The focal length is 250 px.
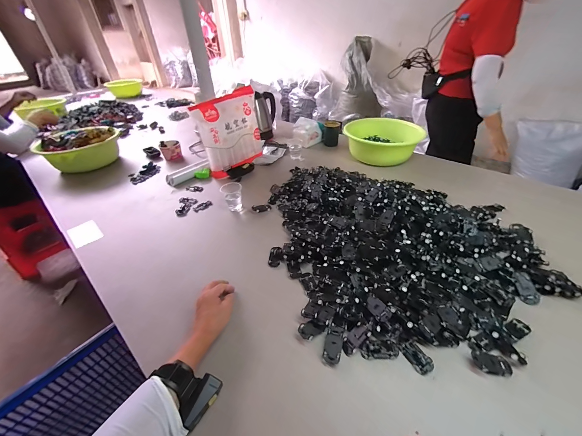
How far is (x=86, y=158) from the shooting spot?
3.429 ft

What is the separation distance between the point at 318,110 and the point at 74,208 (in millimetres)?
2418

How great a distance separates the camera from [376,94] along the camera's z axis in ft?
7.73

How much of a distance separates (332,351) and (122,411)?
318mm

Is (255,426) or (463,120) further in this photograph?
(463,120)

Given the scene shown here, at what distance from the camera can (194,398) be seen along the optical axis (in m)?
0.37

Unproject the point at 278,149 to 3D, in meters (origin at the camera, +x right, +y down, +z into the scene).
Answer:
(-0.057, -0.324, 1.156)

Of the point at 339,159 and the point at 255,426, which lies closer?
the point at 255,426

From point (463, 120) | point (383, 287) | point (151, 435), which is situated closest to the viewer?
point (151, 435)

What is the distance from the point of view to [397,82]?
2.35m

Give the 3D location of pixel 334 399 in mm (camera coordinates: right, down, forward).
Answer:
(72, 299, 405)

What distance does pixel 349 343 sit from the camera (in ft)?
1.48

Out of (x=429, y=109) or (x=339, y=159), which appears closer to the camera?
(x=339, y=159)

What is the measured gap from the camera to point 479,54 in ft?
3.66

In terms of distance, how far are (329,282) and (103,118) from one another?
181.4 cm

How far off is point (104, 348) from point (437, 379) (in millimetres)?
1012

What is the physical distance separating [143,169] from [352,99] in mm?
2101

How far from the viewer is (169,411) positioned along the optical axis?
0.34m

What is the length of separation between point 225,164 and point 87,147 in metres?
0.58

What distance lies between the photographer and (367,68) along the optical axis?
2351 mm

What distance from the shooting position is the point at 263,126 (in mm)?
1266

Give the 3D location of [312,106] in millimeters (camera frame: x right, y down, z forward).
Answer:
(237, -1216, 2680)

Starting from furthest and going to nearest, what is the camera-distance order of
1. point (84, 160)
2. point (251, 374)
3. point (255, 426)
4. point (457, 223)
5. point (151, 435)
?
point (84, 160)
point (457, 223)
point (251, 374)
point (255, 426)
point (151, 435)
